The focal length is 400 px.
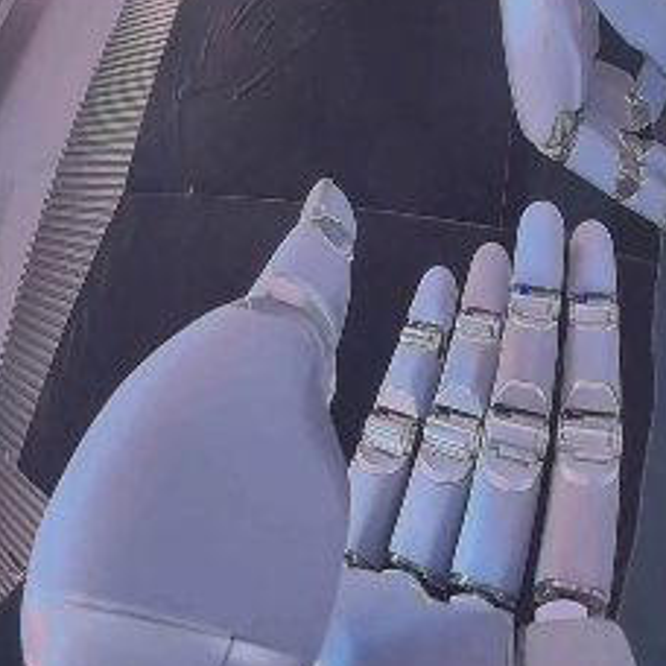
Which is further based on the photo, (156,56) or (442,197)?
(156,56)

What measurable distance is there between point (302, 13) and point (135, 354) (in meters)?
0.812

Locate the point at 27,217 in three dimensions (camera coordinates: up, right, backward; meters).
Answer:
(0.329, -1.059, -1.107)

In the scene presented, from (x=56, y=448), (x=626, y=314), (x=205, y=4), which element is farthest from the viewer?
(x=205, y=4)

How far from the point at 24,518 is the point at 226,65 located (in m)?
1.154

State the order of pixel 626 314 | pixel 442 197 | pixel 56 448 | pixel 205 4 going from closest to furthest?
pixel 626 314 → pixel 442 197 → pixel 56 448 → pixel 205 4

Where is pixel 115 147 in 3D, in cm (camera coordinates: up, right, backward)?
(45.4, -65.1, -103.5)

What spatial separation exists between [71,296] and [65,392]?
0.228 meters

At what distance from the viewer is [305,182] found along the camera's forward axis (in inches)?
31.22

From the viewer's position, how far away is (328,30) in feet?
2.858

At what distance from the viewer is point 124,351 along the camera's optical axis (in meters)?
0.839

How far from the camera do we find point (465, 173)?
68.5cm

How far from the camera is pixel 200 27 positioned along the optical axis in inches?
40.91

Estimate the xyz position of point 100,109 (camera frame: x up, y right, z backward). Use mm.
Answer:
(613, -777, -1118)

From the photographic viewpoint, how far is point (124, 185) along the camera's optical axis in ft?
3.209

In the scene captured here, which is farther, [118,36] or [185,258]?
[118,36]

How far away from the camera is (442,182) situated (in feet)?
2.286

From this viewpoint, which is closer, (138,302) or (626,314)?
(626,314)

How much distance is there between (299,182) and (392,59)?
30.9cm

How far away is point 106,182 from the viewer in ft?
3.314

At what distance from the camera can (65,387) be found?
2.863 feet

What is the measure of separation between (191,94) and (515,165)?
83.3 cm

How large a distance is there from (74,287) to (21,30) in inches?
47.29
